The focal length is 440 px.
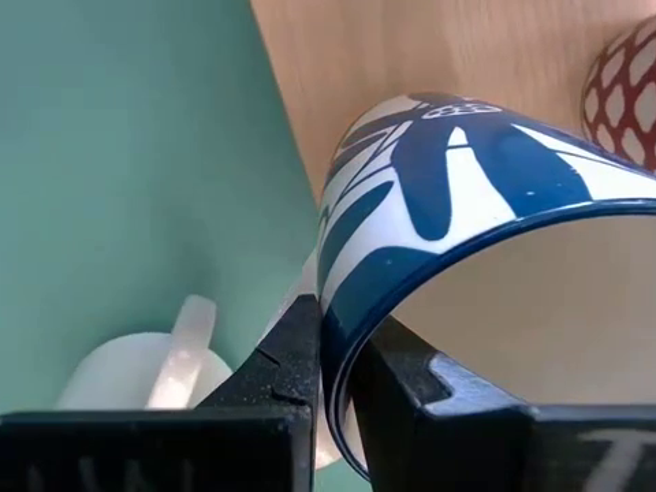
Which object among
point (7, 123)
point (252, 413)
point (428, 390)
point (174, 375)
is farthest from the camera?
point (7, 123)

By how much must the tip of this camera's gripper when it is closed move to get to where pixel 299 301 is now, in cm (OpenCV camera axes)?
(-1.1, -0.6, -0.8)

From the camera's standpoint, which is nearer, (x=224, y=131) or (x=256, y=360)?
(x=256, y=360)

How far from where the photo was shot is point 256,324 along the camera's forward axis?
0.256 meters

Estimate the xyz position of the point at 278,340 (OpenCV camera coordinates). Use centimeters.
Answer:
(-0.9, 1.7, 7.9)

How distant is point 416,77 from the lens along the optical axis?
0.186 metres

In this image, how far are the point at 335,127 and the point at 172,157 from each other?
0.091m

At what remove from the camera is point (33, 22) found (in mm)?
200

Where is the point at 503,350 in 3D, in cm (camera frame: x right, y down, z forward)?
(4.6, 2.8, 12.1)

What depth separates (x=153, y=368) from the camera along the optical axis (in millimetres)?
208

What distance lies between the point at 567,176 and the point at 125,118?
206 mm

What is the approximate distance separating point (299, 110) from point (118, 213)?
0.380 ft

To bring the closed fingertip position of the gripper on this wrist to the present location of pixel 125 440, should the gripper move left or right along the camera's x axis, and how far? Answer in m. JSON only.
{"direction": "left", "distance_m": 0.020}

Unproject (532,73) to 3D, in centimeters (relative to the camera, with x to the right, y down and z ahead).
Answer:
(8.6, -7.3, 19.1)

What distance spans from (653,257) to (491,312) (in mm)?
38

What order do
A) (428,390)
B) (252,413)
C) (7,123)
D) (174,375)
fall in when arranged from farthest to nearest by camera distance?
(7,123) → (174,375) → (428,390) → (252,413)

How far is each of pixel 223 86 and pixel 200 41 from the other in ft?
0.076

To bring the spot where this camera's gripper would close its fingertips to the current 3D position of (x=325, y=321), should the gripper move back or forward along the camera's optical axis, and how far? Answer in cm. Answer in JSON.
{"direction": "back", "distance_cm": 1.9}

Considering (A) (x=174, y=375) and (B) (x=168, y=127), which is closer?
(A) (x=174, y=375)

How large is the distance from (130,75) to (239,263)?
0.359ft

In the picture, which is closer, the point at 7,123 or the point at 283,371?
the point at 283,371

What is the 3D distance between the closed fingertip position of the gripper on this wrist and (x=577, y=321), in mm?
59

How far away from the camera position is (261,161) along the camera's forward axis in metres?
0.230

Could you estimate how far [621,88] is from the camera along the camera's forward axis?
0.556 ft

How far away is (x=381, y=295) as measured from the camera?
77 millimetres

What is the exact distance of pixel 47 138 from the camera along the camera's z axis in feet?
0.703

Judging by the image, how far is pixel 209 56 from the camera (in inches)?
8.38
